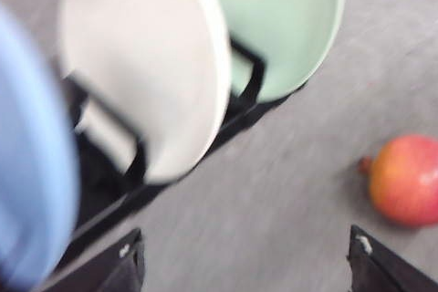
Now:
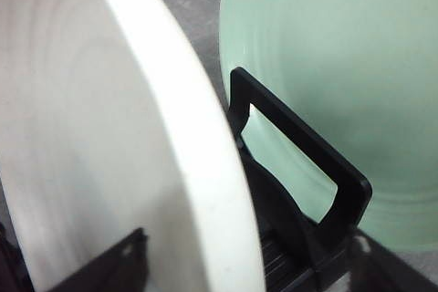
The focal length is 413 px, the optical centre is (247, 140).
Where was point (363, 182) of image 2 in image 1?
[260, 60]
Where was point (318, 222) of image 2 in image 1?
[240, 95]
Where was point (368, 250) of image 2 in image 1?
on the gripper
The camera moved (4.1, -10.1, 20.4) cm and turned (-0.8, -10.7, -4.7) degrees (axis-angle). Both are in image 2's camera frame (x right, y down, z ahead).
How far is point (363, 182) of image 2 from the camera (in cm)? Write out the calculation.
Match in image 1: (260, 60)
Lens distortion: small
With the camera's turn undone = (260, 60) rotated by (0.8, 10.7, 4.7) degrees = (346, 56)
Shift in y = 56 - 182 = -126 px
Pixels from centre = 56 - 140 = -84 px
Depth = (focal length · move down - pixels from centre · move ahead) / shift = (413 · (-10.1) - (-84) · 20.4) / (-126) = (-4171.3 - (-1713.6)) / (-126) = -2457.7 / (-126) = 19.5 cm
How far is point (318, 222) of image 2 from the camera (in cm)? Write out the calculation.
Match in image 1: (240, 95)
Lens distortion: small
With the camera's turn undone = (240, 95) rotated by (0.8, 10.7, 4.7) degrees = (322, 91)
Shift in y = 91 - 222 = -131 px
Pixels from centre = 91 - 140 = -49 px
Depth = (focal length · move down - pixels from centre · move ahead) / shift = (413 · (-10.1) - (-49) · 20.4) / (-131) = (-4171.3 - (-999.6)) / (-131) = -3171.7 / (-131) = 24.2 cm
